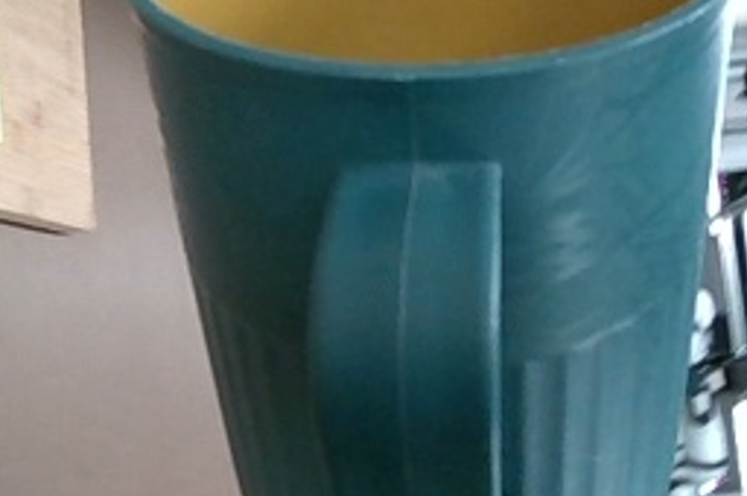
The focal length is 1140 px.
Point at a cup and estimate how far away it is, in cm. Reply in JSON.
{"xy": [482, 68], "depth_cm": 11.7}
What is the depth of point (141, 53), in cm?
93.9
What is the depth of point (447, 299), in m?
0.11
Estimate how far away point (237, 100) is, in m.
0.12
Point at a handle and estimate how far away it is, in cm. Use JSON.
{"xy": [404, 278], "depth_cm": 10.9}
